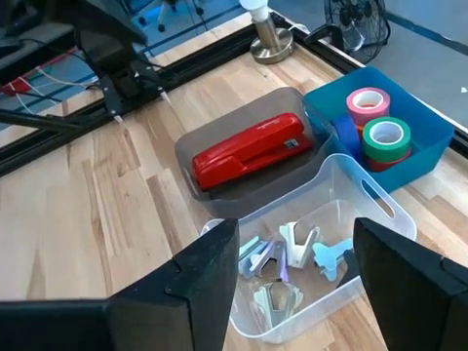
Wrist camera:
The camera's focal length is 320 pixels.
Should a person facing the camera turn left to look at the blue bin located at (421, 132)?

yes

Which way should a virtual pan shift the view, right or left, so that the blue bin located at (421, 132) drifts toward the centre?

right

